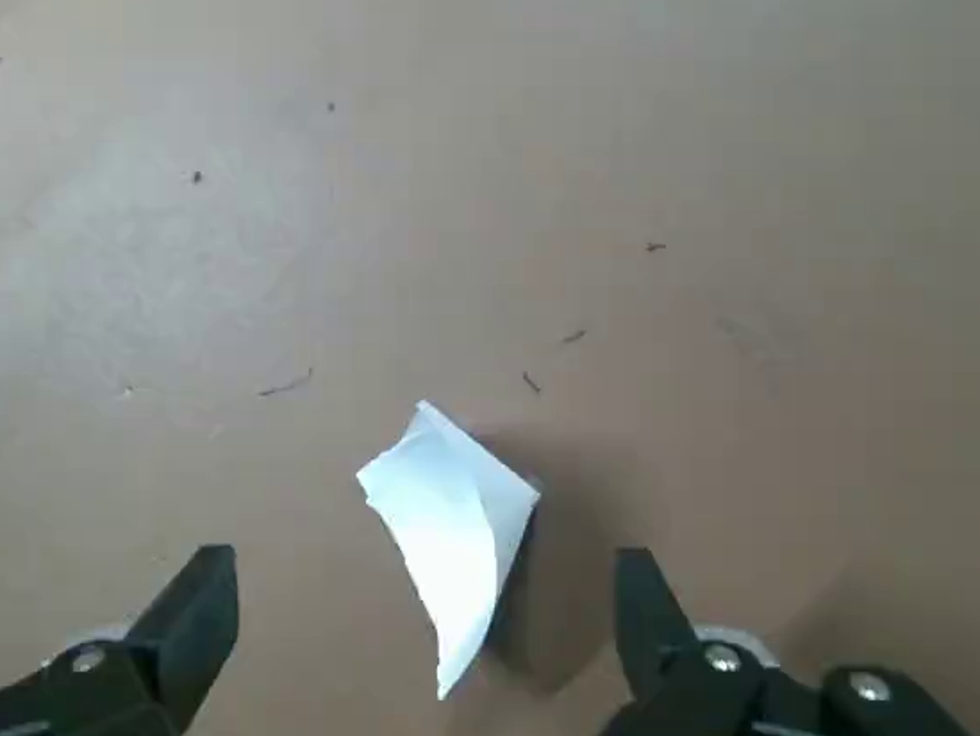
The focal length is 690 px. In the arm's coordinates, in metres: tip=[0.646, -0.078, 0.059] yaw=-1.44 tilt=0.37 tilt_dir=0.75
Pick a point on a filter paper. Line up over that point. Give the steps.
Filter paper: at (456, 538)
Where the gripper would land: (458, 543)
Offset right in the image ≈ -0.001 m
Offset up in the image ≈ 0.001 m
Image right, in the arm's axes = (cos(yaw), sin(yaw)) = (cos(-1.44), sin(-1.44)) = (0.130, -0.991)
Image up, in the arm's axes = (-sin(yaw), cos(yaw)) = (0.991, 0.130)
Move = offset right × image right + offset up × image up = -0.001 × (0.130, -0.991) + 0.001 × (0.991, 0.130) = (0.001, 0.001) m
New position = tip + move = (0.646, -0.078) + (0.001, 0.001) = (0.647, -0.077) m
Length of the move = √(0.001² + 0.001²) = 0.001 m
Lined up already (within 0.02 m)? 0.001 < 0.02, so yes
